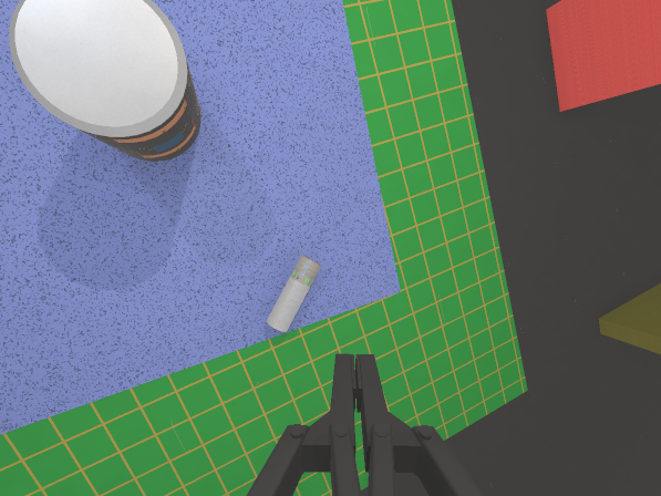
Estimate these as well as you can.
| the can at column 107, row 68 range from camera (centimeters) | 16.4 |
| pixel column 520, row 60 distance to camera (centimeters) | 131.3 |
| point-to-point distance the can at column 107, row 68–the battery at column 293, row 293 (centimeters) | 19.9 |
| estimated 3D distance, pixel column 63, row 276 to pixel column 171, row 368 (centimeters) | 11.2 |
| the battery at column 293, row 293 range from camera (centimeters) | 29.8 |
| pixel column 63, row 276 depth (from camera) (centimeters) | 26.3 |
